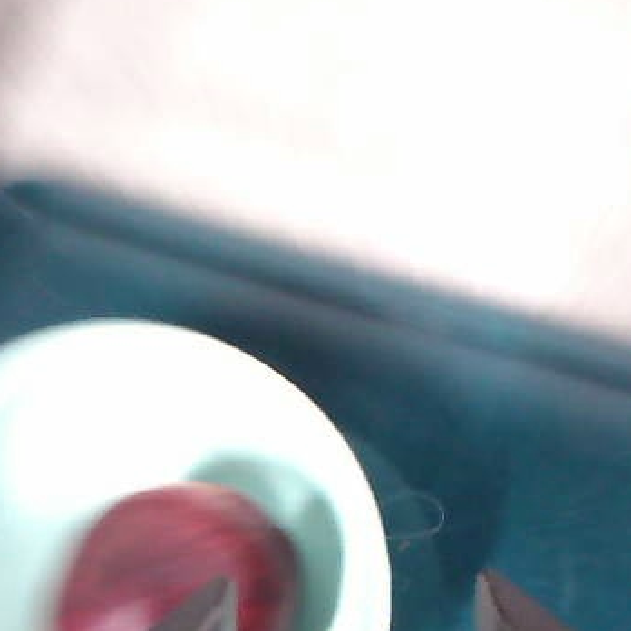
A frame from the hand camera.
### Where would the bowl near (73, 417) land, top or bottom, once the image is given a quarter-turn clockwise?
top

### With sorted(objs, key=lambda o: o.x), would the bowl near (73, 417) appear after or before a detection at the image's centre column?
before

